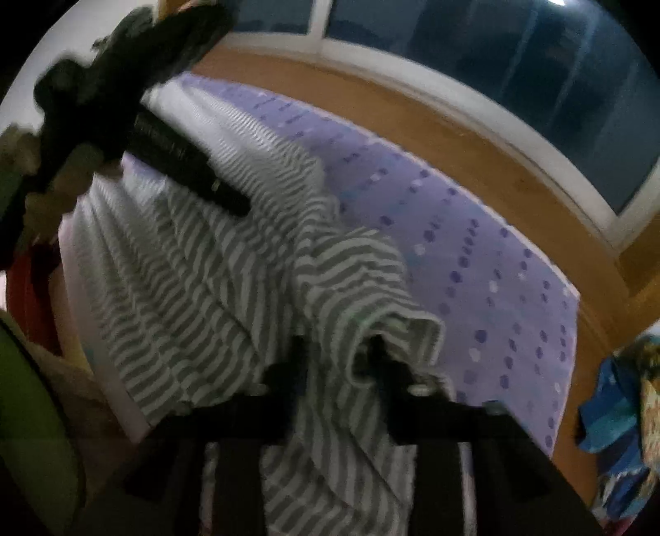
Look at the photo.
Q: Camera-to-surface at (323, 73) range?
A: 28.9 cm.
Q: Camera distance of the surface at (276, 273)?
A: Roughly 15.5 cm.
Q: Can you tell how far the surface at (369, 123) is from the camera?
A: 29.8 cm.
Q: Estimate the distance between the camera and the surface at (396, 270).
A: It's 14.7 cm away.
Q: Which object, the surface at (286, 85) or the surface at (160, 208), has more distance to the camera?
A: Farther: the surface at (286, 85)
